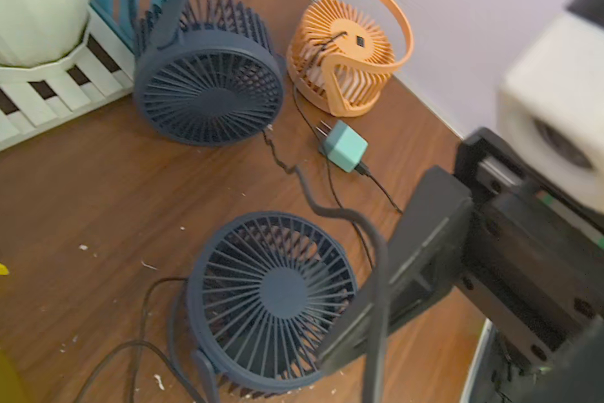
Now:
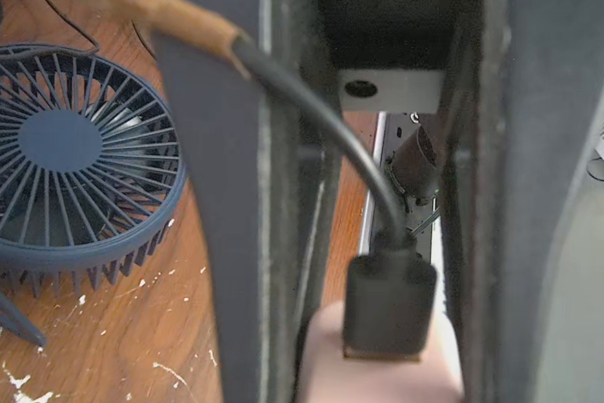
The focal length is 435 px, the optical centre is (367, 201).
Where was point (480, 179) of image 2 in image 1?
moved
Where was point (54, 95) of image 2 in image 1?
[285, 255]
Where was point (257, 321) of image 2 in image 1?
moved
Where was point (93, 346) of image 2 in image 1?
out of view
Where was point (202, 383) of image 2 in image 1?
out of view
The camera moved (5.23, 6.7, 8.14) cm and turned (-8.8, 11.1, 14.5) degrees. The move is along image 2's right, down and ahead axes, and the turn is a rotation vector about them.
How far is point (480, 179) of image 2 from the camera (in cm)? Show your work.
In image 1: it moved, so can't triangulate
Depth by eye ≈ 6.2 cm
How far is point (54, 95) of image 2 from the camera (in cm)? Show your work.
In image 1: (285, 255)
Lens distortion: small, but non-square pixels can throw off triangulation
Depth by eye ≈ 24.1 cm
